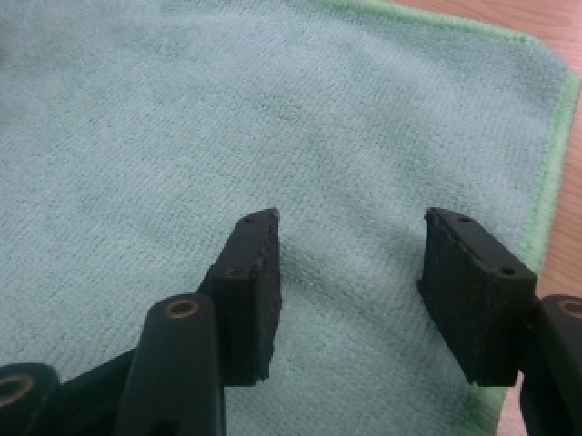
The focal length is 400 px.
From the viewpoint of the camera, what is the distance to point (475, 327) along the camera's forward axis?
6.9 cm

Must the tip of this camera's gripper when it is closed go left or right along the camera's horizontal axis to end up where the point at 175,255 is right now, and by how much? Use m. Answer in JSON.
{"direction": "left", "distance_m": 0.046}

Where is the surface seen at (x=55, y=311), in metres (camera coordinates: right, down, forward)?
(-0.055, 0.022, 0.097)

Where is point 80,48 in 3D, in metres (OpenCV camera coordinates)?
(-0.083, -0.068, 0.163)

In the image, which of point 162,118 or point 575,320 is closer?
point 575,320

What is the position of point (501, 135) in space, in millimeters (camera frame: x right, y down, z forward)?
(63, -25, 114)

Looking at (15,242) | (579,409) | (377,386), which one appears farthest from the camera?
(15,242)

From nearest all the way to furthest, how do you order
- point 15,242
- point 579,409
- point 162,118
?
point 579,409
point 15,242
point 162,118

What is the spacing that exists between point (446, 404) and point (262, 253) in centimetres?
4.9

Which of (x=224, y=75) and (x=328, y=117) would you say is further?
(x=224, y=75)

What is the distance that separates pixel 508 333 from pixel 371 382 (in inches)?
1.19

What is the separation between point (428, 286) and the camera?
0.088m

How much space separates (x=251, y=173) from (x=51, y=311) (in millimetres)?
60

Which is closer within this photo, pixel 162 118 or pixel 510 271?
pixel 510 271

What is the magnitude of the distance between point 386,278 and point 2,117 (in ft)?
0.454

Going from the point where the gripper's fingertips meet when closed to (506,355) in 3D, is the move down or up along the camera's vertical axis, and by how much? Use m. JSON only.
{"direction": "down", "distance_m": 0.018}

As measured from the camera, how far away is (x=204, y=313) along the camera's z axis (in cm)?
6.4

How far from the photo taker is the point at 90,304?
0.320 feet

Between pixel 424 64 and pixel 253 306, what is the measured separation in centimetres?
11.2

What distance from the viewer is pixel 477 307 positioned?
6.9 centimetres

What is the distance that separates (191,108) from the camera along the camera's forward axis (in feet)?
0.447

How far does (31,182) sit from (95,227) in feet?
0.097

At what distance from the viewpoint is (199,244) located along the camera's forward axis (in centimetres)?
10.3

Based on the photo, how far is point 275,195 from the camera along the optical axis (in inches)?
4.30

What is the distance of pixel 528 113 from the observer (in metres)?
0.119

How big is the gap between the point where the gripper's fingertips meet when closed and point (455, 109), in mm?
55

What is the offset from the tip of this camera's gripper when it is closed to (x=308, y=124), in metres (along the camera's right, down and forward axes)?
(-0.012, -0.035, 0.011)
